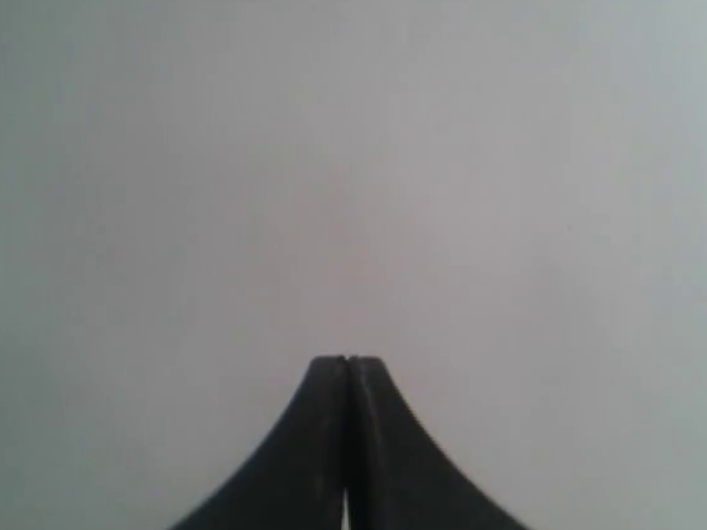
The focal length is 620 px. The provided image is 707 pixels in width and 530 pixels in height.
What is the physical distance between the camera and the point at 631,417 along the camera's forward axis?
0.686 meters

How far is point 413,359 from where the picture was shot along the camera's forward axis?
0.653 metres

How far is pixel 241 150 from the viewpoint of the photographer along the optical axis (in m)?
0.601

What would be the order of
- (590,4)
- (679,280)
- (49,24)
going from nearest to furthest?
(49,24)
(590,4)
(679,280)

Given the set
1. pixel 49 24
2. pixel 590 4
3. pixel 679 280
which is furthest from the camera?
pixel 679 280

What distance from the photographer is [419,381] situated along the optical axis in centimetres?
65.8

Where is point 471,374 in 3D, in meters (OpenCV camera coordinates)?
(0.124, 0.115, 0.663)

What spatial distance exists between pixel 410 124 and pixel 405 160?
3.7cm

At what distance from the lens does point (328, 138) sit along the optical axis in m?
0.610

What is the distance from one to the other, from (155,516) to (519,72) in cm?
57.3

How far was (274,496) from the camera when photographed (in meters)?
0.073

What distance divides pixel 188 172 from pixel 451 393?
13.87 inches

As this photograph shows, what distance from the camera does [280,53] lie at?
59.5cm

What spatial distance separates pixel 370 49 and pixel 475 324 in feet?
0.983

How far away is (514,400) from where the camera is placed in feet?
2.209

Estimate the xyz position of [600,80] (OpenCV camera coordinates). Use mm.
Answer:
(248, -186, 625)

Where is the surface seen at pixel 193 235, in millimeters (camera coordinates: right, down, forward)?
(-156, -29, 606)

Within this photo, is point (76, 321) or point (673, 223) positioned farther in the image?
point (673, 223)

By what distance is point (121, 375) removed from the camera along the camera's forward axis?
0.616 m

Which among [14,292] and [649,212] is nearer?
[14,292]

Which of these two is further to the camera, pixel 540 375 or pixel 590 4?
pixel 540 375

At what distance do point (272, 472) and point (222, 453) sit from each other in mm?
597

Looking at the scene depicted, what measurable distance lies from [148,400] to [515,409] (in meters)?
0.380
